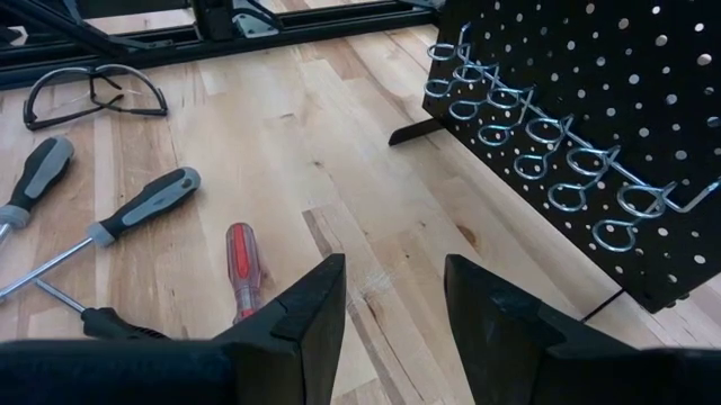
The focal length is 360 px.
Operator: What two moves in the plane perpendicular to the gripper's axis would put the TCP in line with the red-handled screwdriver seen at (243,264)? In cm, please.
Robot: left 10.4 cm / down 9.0 cm
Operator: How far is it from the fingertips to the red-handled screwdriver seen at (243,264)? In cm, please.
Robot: approx. 20.7 cm
